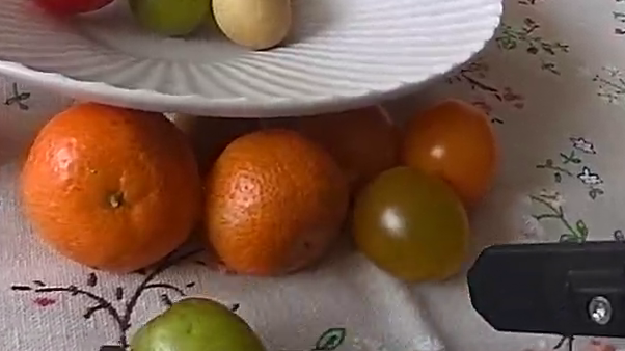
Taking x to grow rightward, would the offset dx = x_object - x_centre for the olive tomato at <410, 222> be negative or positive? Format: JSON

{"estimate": "positive"}

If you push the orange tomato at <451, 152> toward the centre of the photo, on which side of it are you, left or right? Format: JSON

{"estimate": "right"}

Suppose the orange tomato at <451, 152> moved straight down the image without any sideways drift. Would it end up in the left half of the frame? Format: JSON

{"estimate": "no"}

